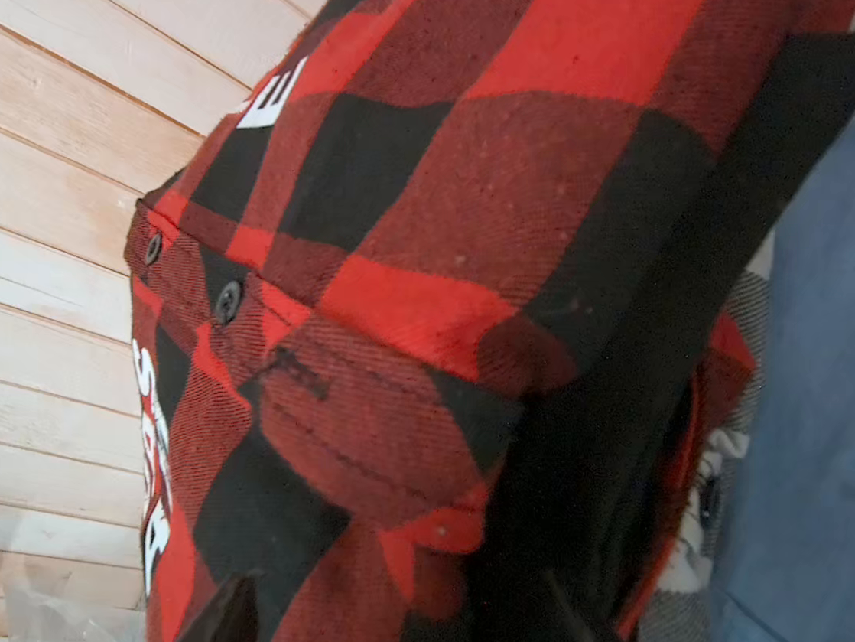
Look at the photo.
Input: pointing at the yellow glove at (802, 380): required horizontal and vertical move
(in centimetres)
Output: I can't answer that: there isn't a yellow glove in the photo.
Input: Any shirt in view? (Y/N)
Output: Y
